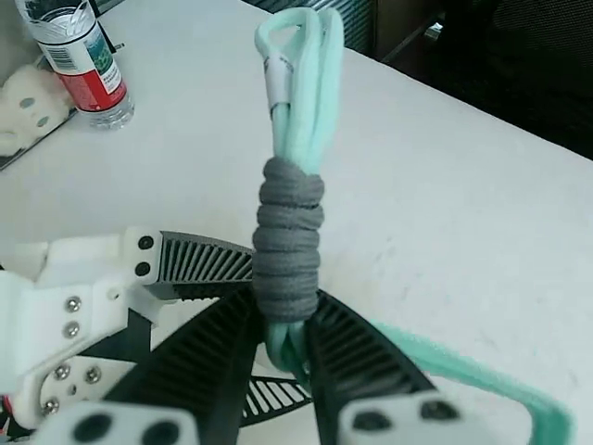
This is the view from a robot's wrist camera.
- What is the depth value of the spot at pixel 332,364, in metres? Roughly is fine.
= 0.09
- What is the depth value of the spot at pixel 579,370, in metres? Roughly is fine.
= 0.37
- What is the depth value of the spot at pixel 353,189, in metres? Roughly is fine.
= 0.47
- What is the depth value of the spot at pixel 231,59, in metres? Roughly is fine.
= 0.60
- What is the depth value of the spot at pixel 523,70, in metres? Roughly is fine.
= 0.63
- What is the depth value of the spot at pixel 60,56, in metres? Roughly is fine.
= 0.45
